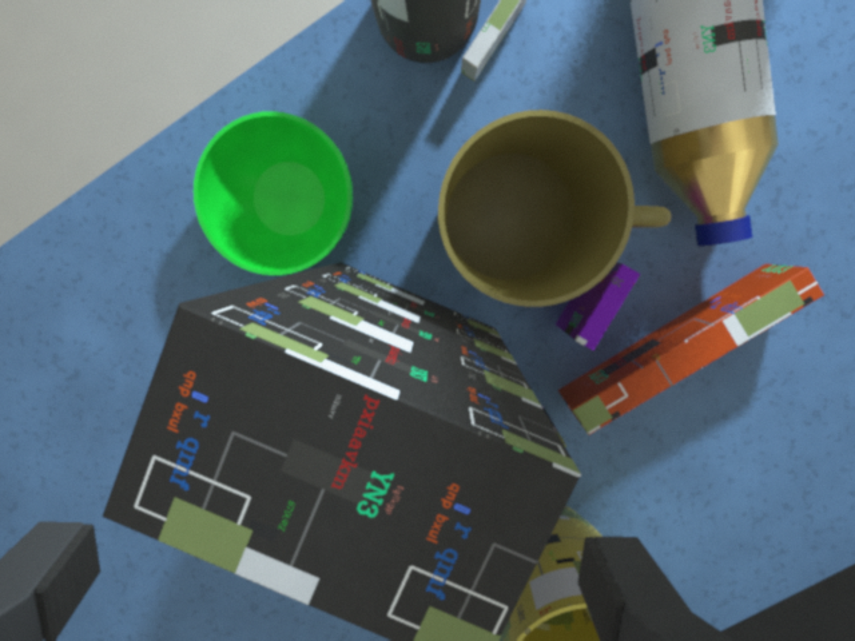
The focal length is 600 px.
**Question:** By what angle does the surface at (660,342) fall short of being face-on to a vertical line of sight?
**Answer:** about 90 deg

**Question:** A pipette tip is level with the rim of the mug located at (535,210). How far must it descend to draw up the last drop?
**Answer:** about 11.1 cm

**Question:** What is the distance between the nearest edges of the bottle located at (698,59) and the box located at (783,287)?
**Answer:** about 3.0 cm

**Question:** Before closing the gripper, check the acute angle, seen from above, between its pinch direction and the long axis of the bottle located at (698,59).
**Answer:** about 77 deg

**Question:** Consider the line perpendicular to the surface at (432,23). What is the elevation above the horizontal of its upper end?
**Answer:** about 0 deg

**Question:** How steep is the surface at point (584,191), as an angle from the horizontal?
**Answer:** about 88 deg

